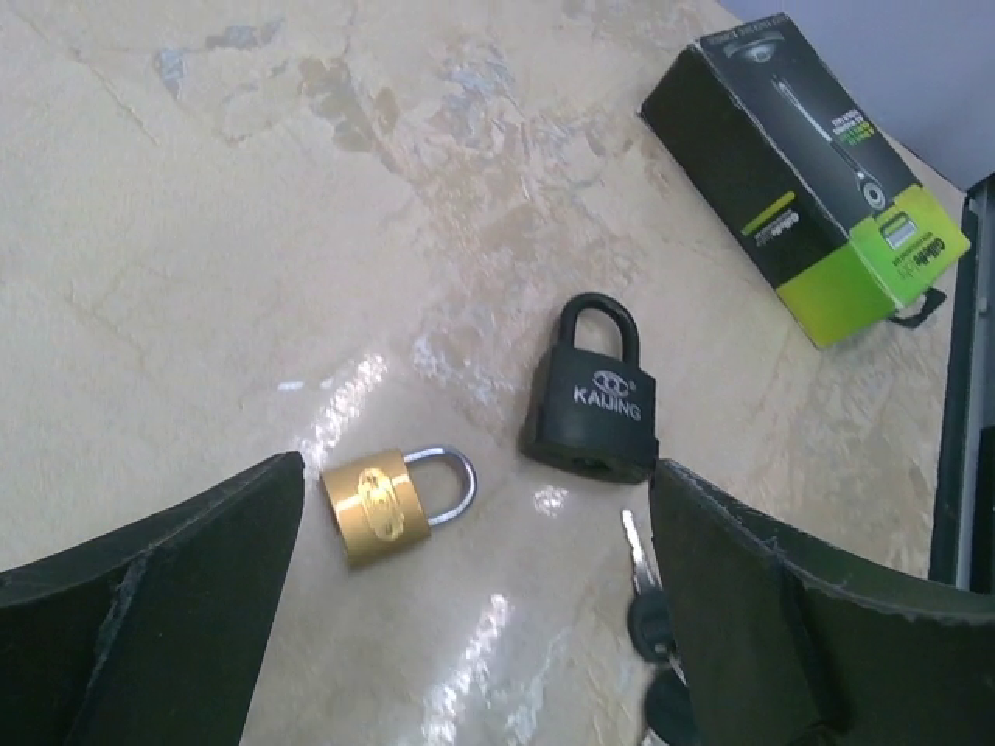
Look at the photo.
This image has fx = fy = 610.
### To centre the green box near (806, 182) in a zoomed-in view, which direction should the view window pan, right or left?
right

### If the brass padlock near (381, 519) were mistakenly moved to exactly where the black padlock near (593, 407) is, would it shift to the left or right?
right

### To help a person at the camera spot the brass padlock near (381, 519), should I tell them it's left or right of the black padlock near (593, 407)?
left

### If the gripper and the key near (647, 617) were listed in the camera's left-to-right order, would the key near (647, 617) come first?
no

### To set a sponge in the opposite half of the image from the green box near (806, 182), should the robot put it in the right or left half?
left

